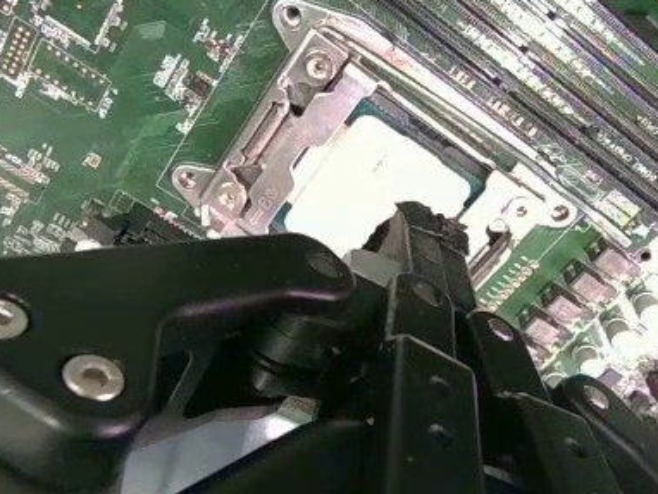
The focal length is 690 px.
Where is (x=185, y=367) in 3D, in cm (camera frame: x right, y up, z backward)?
(-2.0, -1.7, -9.4)

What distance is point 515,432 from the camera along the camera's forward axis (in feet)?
0.310

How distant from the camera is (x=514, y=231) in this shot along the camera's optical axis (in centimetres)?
19.8

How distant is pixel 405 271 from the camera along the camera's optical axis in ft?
0.432

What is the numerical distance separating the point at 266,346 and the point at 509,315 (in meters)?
0.132

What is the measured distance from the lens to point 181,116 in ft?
0.637

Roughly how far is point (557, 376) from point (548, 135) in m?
0.086

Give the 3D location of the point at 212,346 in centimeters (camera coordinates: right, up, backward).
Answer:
(-1.6, -1.4, -9.6)

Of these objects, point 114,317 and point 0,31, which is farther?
point 0,31

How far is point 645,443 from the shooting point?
0.105m

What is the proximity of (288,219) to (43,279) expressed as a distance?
121 millimetres

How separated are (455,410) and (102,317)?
1.75 inches

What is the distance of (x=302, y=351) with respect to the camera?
107 millimetres

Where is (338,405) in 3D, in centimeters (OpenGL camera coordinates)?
(0.2, -2.4, -10.5)

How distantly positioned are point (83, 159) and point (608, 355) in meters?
0.177

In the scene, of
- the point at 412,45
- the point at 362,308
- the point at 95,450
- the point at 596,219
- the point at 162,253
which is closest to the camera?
the point at 95,450

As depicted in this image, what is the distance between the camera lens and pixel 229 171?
0.641 feet

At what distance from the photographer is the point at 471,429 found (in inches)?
3.32

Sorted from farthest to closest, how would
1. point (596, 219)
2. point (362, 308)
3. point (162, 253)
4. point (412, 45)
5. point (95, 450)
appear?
point (596, 219), point (412, 45), point (362, 308), point (162, 253), point (95, 450)

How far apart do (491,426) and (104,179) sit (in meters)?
0.146

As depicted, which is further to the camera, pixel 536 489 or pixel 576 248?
pixel 576 248

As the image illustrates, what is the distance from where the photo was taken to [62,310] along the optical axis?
77mm
